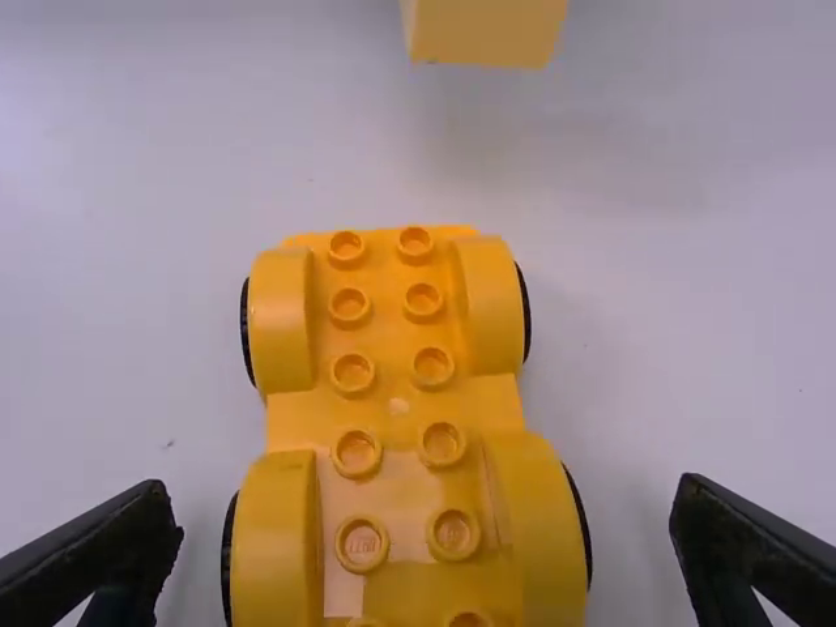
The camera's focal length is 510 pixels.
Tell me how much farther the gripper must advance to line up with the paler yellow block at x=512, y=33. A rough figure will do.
Approximately 6 cm.

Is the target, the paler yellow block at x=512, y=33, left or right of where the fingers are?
Right.

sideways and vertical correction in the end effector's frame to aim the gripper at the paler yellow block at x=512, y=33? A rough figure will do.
2 cm right; 8 cm up.

